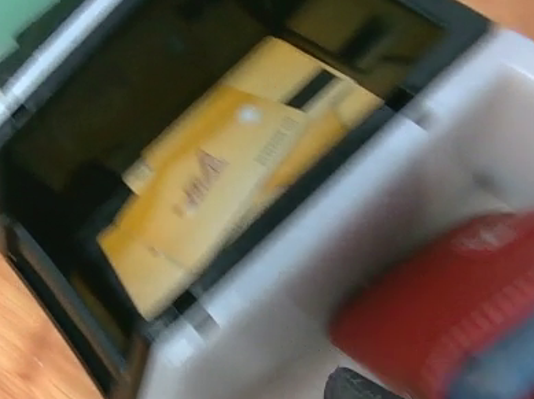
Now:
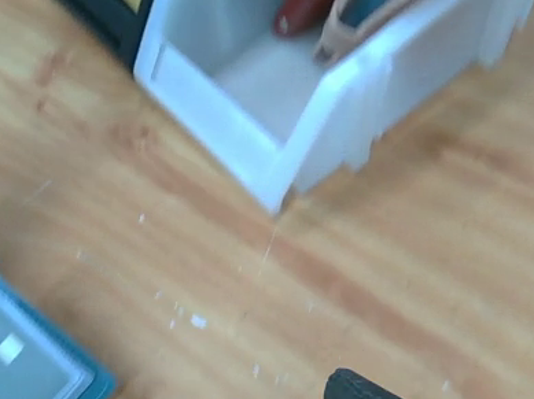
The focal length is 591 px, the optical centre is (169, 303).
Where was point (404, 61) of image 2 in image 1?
out of view
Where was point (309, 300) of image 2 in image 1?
out of view
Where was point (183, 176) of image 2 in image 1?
out of view
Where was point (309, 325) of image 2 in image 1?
out of view
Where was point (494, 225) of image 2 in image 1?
out of view
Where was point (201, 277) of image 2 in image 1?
out of view
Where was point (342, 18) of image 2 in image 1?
out of view
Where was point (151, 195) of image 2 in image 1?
out of view
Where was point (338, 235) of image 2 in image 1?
out of view
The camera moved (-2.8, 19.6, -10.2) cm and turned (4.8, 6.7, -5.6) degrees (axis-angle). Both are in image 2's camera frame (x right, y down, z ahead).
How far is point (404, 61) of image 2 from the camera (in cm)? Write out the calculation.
Same point in image 1: out of view, so can't triangulate
Estimated depth ≈ 26.2 cm
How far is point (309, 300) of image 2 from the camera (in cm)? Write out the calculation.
Same point in image 1: out of view, so can't triangulate
Estimated depth ≈ 28.4 cm
